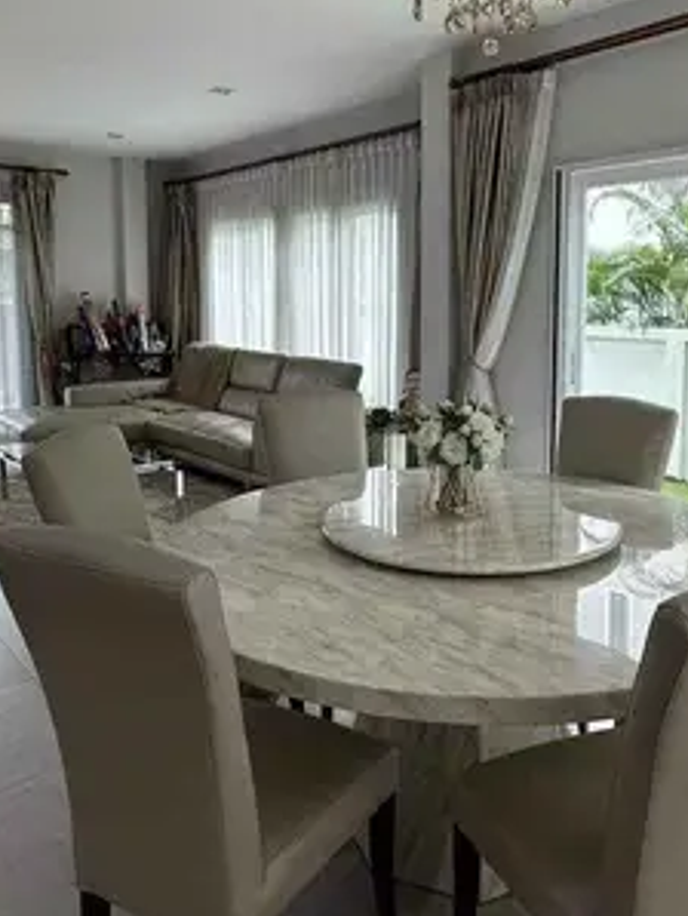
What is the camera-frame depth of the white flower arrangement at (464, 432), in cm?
198.1
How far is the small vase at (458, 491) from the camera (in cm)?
208.6
